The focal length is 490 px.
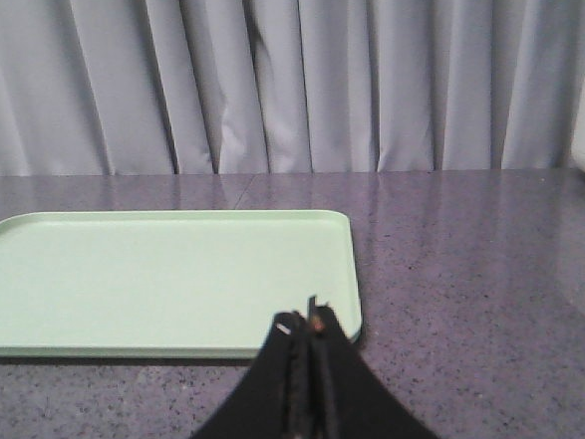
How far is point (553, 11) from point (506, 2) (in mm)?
62

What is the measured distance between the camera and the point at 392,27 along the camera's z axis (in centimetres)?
66.4

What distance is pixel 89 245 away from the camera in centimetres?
49.1

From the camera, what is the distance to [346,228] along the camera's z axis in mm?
500

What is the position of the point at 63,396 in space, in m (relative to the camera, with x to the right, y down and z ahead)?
(-0.130, 0.100, 0.283)

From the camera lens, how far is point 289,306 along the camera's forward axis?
36.4 centimetres

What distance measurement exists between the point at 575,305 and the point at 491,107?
43.0 cm

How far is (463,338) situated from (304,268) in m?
0.149

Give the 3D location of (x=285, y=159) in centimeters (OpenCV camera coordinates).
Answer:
(-1.1, -9.5, 77.4)

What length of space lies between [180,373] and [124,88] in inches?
22.14

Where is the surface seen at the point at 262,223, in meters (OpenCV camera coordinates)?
(-0.033, 0.004, 0.540)

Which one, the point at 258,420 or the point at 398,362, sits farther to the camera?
the point at 398,362

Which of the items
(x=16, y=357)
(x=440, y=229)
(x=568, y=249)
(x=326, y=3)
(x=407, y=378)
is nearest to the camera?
(x=407, y=378)

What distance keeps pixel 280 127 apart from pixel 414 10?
0.820 ft

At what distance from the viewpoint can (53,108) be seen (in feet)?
2.517

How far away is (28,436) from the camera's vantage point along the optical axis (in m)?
0.254

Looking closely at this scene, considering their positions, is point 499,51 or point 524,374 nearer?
point 524,374

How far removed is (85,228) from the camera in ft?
1.778

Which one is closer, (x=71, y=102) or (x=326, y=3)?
(x=326, y=3)

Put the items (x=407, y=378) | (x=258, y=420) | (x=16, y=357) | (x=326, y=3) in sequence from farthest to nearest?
(x=326, y=3) > (x=16, y=357) > (x=407, y=378) > (x=258, y=420)

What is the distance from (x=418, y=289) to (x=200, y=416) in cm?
20.0

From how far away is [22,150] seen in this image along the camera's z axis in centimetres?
79.4

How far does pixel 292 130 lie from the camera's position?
0.754 metres
